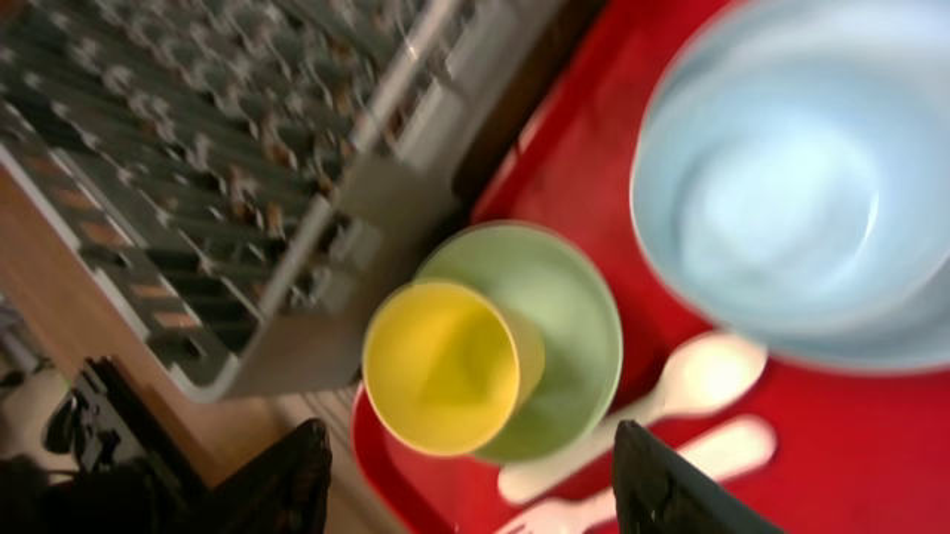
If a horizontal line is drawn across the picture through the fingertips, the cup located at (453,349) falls above it.
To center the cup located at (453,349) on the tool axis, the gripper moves 1 cm to the left and 9 cm down.
